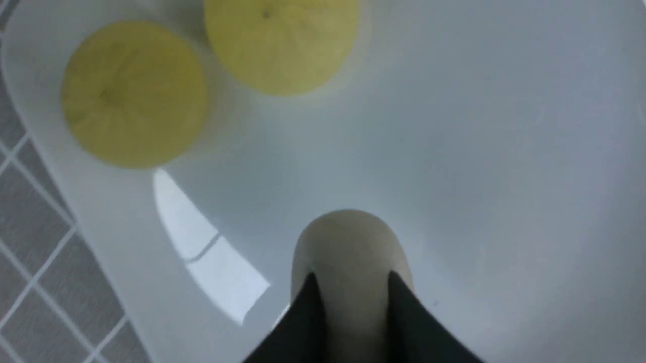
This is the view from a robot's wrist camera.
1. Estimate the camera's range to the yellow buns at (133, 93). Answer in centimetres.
roughly 17.1 cm
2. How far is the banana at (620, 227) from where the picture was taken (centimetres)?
banana not found
